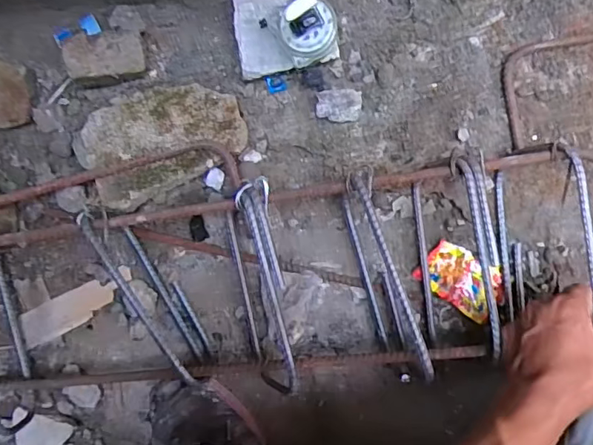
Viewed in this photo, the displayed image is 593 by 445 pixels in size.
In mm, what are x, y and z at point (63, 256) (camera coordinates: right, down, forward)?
(-268, 39, 605)

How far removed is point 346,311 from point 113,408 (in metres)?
0.291

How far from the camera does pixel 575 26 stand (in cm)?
55.7

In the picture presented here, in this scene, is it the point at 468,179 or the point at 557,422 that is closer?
the point at 557,422

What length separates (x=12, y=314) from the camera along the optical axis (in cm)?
60.1

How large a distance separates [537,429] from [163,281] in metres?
0.401

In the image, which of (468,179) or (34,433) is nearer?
(468,179)

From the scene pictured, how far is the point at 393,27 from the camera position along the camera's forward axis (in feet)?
1.892

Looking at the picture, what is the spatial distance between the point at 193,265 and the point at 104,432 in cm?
22.0

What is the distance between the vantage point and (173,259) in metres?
0.595

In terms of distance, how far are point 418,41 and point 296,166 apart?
19.1 centimetres

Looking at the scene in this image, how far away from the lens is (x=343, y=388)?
0.581 metres

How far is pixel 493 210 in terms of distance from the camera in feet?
1.834

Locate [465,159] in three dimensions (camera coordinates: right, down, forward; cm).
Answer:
(15.5, -5.8, 48.2)

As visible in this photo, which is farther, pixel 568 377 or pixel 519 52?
pixel 519 52

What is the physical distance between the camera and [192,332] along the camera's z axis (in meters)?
0.594

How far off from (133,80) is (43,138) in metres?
0.124

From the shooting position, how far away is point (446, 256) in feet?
1.881

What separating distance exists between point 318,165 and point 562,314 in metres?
0.285

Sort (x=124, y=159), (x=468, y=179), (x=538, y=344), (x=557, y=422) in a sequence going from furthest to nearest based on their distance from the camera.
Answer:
(x=124, y=159), (x=468, y=179), (x=538, y=344), (x=557, y=422)

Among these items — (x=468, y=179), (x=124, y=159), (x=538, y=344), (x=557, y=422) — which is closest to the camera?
(x=557, y=422)

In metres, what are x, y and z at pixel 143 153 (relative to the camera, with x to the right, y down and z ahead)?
(-0.162, -0.073, 0.556)

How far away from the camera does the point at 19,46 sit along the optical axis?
59.1 cm
